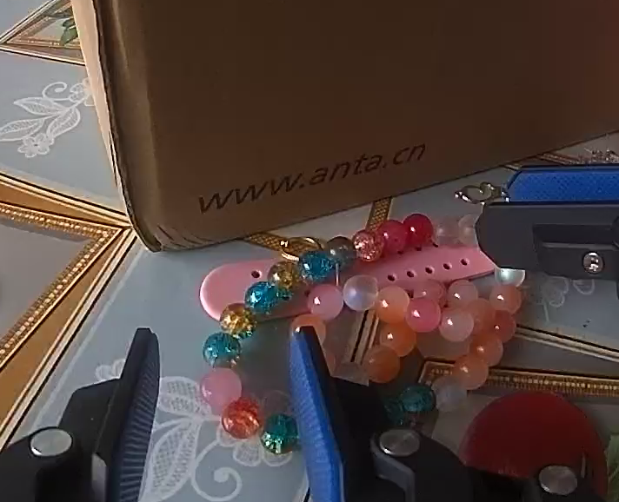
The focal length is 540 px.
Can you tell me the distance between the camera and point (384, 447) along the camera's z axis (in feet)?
0.263

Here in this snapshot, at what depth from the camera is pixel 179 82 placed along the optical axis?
111mm

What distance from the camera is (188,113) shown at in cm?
11.9

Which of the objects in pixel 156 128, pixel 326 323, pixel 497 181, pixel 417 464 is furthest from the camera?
pixel 497 181

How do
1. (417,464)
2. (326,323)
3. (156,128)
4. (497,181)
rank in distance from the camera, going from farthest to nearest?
(497,181), (326,323), (156,128), (417,464)

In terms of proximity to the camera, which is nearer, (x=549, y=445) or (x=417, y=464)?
(x=417, y=464)

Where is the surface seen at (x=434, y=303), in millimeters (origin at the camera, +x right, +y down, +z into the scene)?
(34, 14, 143)

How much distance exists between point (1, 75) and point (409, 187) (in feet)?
0.610

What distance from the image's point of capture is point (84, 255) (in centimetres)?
15.5

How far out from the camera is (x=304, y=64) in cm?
12.2

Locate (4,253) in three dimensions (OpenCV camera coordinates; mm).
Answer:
(-96, 2, 150)

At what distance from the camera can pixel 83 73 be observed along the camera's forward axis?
213 mm

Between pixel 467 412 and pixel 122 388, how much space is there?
9.4 cm

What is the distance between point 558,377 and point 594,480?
0.114ft

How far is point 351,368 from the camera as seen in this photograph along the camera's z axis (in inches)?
5.63

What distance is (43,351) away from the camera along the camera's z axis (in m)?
0.133

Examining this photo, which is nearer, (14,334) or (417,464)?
(417,464)

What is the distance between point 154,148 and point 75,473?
7.9cm

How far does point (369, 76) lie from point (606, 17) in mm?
103

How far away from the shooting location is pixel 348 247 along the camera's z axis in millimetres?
157

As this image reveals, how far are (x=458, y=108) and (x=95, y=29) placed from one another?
112 millimetres

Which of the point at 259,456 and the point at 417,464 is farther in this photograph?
the point at 259,456

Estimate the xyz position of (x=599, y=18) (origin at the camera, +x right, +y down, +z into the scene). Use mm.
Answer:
(107, -78, 157)
